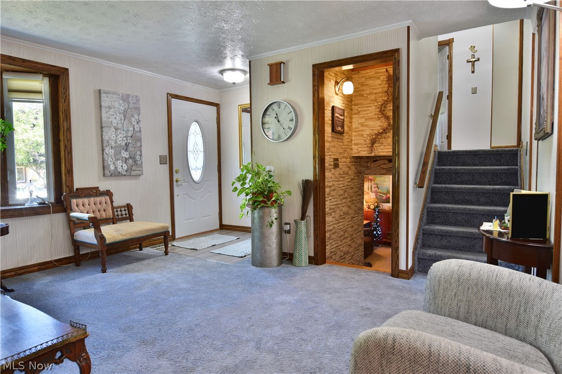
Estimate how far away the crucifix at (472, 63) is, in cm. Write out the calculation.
Edge pixels: (477, 57), (471, 73)
Real size ≈ 31.0 cm
Size in pixels = sqrt((477 - 471)^2 + (73 - 57)^2) = 17 px
Focal length ≈ 330 px
Depth = focal length * real size / size in pixels = 330 * 31.0 / 17 = 601.8 cm
